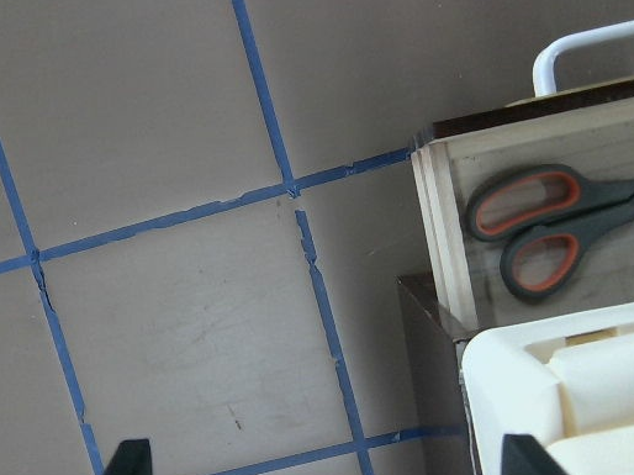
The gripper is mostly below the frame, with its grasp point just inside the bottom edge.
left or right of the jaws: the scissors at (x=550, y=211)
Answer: Right.
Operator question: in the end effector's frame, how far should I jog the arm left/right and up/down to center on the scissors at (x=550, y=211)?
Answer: 0.155 m right, 0.059 m up.
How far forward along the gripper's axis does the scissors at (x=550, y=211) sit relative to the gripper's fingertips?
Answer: 0.198 m.
